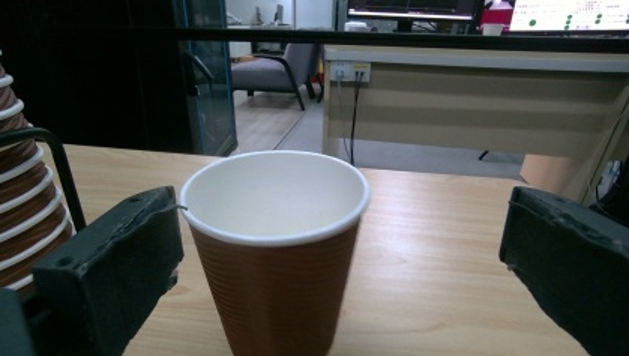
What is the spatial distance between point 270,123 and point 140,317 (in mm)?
2853

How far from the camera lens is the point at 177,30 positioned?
40.65 inches

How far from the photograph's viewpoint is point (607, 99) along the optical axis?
4.260 feet

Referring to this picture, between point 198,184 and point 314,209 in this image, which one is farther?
point 314,209

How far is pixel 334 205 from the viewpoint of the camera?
17.6 centimetres

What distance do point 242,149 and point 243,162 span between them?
2.165 meters

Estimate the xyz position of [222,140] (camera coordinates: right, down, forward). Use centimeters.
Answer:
(-54.8, -22.4, 194.7)

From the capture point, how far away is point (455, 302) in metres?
0.233

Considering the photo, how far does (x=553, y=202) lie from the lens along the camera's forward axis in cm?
7.7

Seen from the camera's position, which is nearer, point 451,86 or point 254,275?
point 254,275

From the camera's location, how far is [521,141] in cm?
142.6

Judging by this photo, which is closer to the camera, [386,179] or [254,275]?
[254,275]

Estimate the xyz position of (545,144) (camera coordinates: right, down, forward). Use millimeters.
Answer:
(1006, -144, 1416)

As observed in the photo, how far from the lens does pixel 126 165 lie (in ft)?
1.420

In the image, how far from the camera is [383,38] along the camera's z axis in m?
0.991

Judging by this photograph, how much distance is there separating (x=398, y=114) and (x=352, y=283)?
4.295ft

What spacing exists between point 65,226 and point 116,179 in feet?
0.726

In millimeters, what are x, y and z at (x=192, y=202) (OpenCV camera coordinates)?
(-57, 11, 152)

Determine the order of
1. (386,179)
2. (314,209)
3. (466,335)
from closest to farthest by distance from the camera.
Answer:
1. (314,209)
2. (466,335)
3. (386,179)

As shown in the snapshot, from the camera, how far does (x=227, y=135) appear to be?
6.648ft

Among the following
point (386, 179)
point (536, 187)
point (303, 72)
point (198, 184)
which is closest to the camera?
point (198, 184)

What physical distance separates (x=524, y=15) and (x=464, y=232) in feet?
5.517

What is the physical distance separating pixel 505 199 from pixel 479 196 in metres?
0.027
